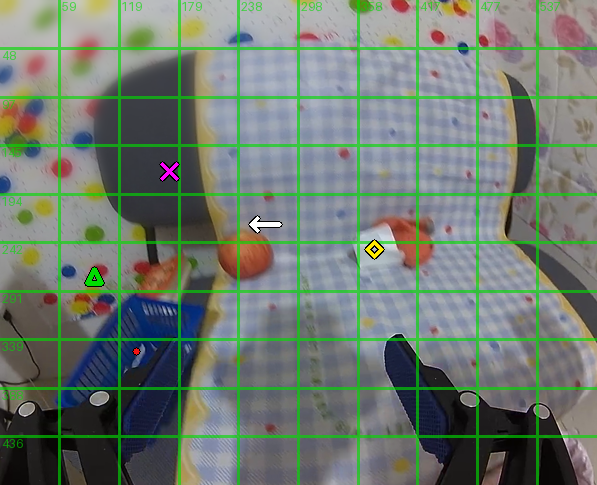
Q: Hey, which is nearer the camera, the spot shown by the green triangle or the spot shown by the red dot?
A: the spot shown by the red dot
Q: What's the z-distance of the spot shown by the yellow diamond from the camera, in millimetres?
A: 415mm
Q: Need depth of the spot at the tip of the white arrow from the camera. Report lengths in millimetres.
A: 452mm
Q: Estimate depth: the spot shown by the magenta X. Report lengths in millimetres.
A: 394mm
